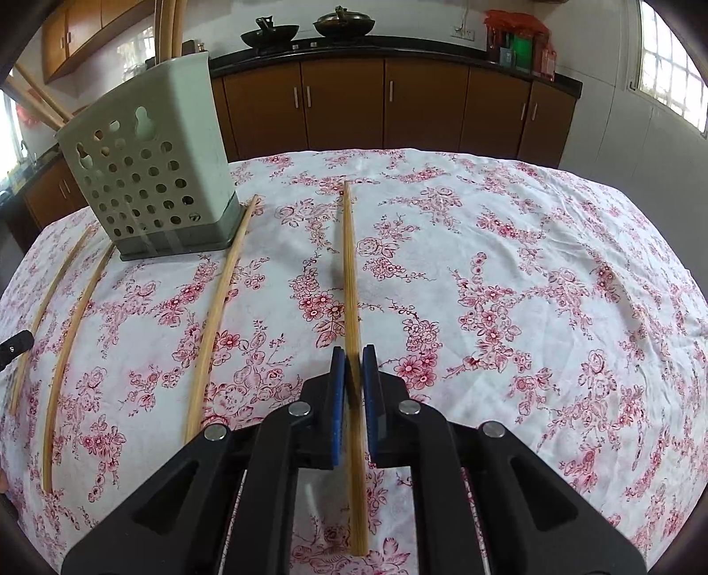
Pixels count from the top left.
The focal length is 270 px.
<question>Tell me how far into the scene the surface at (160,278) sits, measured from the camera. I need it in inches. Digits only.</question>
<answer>6.8</answer>
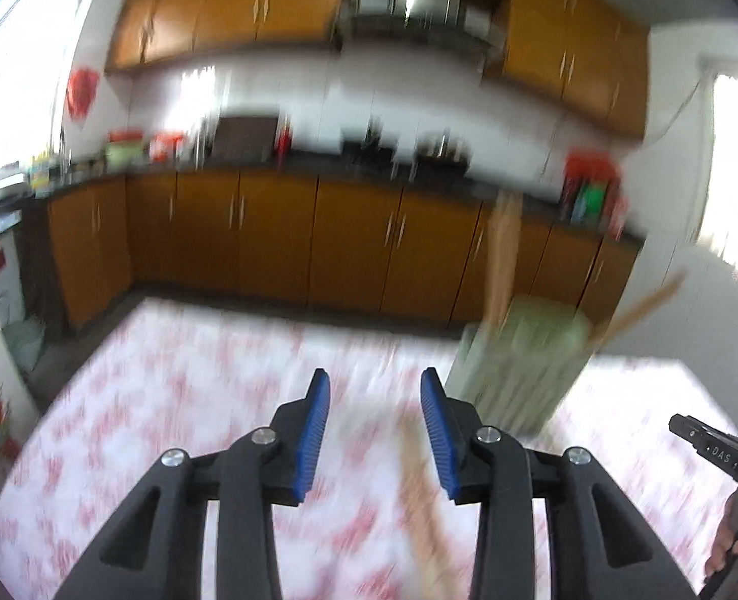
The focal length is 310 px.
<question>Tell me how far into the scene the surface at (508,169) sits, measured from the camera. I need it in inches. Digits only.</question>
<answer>69.3</answer>
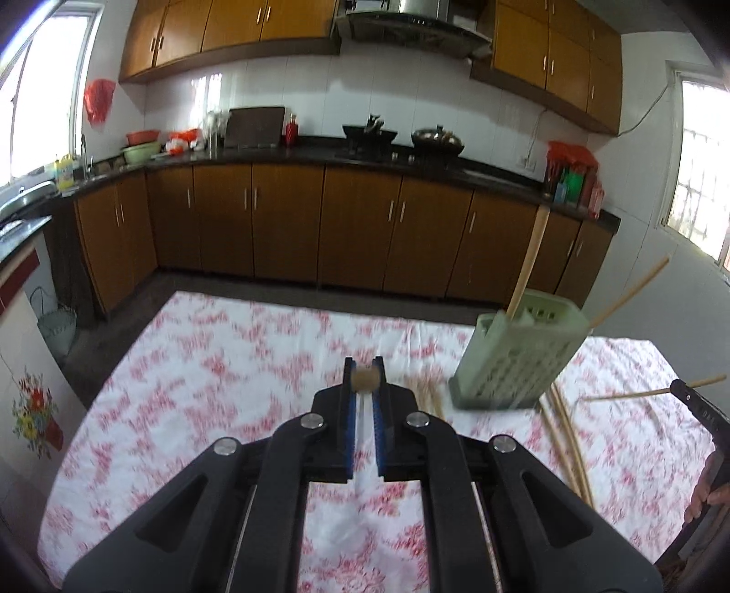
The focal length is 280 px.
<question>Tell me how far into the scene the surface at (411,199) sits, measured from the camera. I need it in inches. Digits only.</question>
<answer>52.6</answer>
